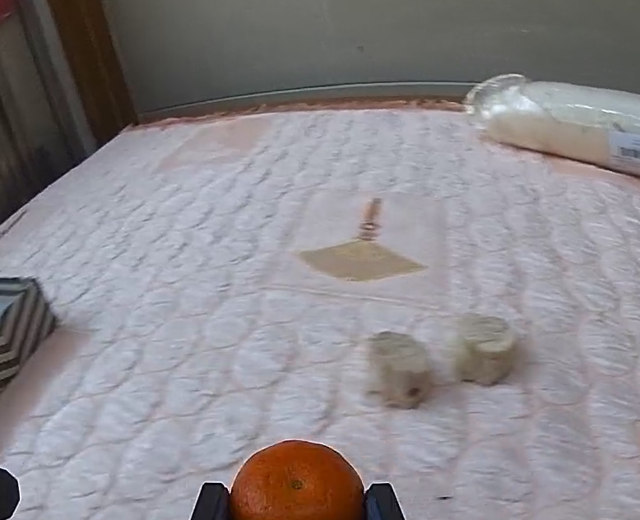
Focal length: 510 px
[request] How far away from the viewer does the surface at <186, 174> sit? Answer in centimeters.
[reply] 48.3 centimeters
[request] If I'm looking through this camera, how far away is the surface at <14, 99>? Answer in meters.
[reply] 0.647 meters
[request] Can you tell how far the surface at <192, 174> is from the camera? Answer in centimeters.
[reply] 47.8 centimeters
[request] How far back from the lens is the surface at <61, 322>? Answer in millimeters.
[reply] 298 millimeters
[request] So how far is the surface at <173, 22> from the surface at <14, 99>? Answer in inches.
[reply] 10.9 inches
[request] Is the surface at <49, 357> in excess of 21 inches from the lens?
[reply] nope
